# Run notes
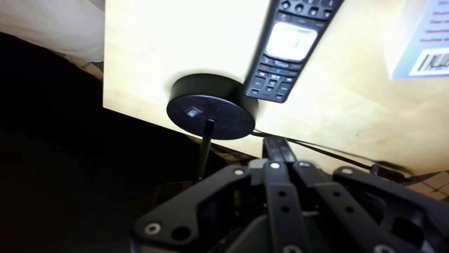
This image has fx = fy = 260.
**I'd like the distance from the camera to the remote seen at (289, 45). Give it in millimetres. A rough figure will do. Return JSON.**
{"result_mm": 209}

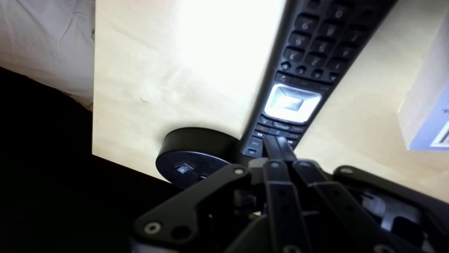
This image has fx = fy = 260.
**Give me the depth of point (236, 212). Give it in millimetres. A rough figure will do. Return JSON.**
{"result_mm": 123}

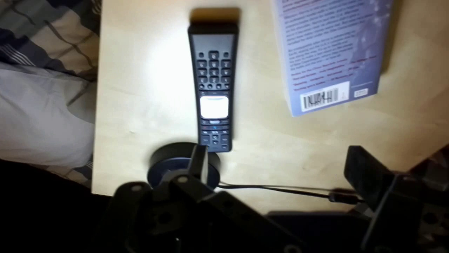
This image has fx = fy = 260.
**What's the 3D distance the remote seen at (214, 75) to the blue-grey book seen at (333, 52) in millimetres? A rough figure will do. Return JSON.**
{"result_mm": 127}

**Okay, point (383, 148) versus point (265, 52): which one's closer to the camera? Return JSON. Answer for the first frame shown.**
{"result": "point (265, 52)"}

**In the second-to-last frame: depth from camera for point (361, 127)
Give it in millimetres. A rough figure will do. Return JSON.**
{"result_mm": 224}

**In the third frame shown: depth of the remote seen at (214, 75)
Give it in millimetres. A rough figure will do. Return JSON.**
{"result_mm": 286}

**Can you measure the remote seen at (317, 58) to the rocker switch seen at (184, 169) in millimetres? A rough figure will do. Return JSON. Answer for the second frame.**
{"result_mm": 194}

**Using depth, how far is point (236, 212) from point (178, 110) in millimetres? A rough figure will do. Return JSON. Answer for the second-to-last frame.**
{"result_mm": 157}

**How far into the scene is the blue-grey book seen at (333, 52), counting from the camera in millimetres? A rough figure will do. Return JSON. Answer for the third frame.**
{"result_mm": 269}

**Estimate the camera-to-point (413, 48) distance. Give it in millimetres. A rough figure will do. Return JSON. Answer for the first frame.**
{"result_mm": 186}

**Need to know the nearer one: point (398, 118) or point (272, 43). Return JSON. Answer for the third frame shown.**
{"result": "point (272, 43)"}

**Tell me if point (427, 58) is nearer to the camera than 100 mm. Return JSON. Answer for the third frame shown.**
{"result": false}

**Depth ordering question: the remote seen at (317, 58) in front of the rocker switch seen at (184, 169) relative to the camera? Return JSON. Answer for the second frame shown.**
{"result": true}

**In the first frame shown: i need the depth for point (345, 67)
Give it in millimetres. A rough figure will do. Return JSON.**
{"result_mm": 257}

